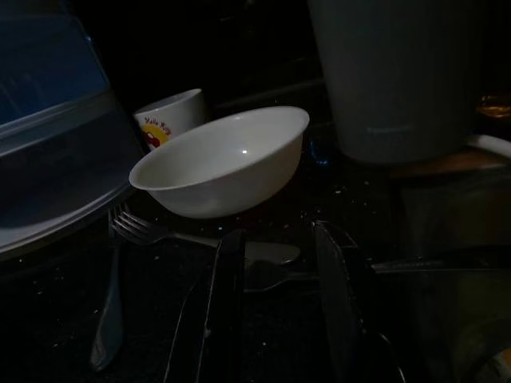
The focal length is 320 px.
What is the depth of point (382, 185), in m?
0.239
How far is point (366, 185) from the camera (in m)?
0.243
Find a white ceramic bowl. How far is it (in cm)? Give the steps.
Pixel: (245, 171)
Opposite edges: (149, 192), (301, 141)
Apparent size = √((301 - 149)² + (192 - 141)²) = 160 px
Physical size ≈ 11.7 cm
Depth = focal length × physical size / apparent size = 320 × 11.7 / 160 = 23.4 cm
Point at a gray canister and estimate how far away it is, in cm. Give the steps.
Pixel: (400, 59)
Opposite edges: (326, 82), (477, 82)
Apparent size = 477 - 326 = 151 px
Physical size ≈ 11.2 cm
Depth = focal length × physical size / apparent size = 320 × 11.2 / 151 = 23.7 cm
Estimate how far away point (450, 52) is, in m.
0.215
